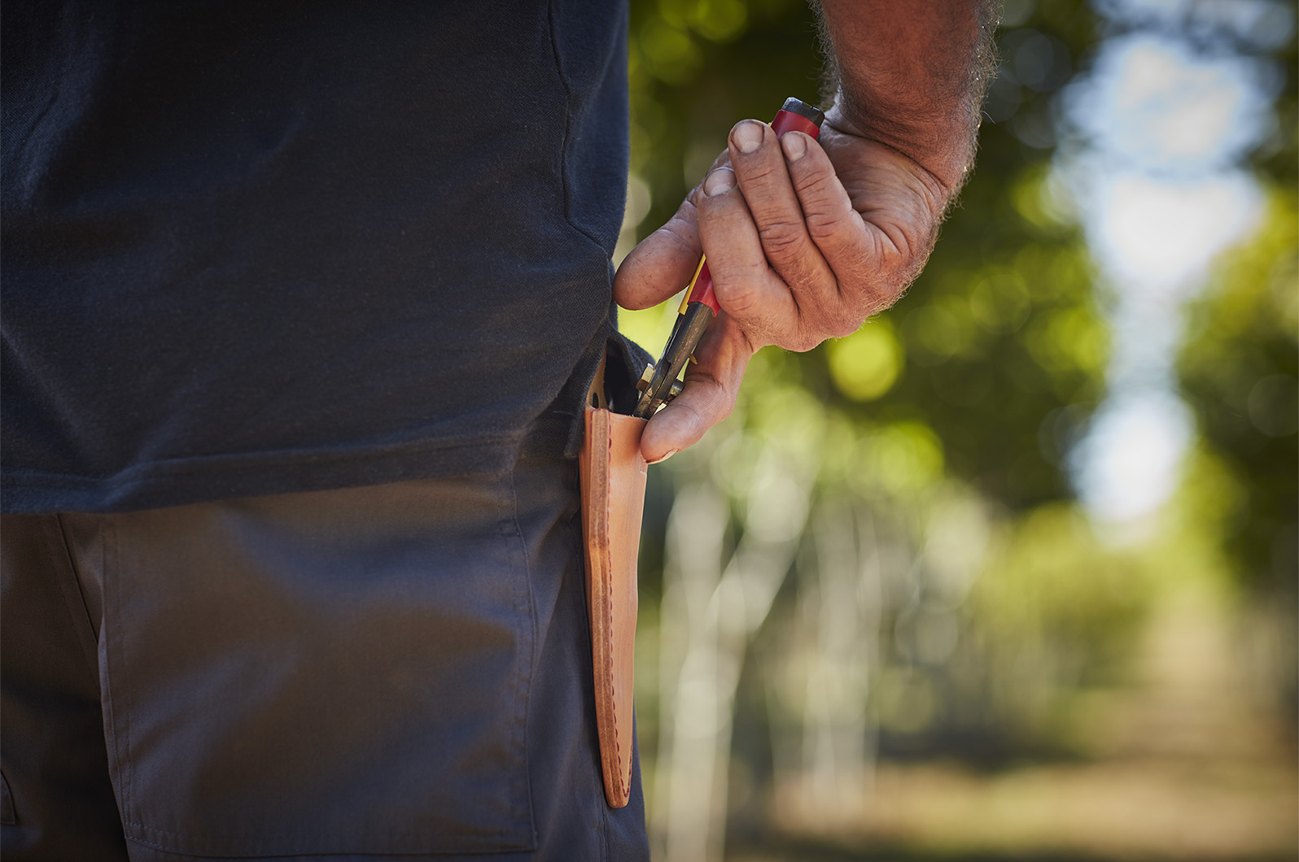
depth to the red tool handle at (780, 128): 66.3 centimetres
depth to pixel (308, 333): 55.4 centimetres
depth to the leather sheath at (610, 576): 61.9 centimetres
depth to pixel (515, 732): 56.1 centimetres
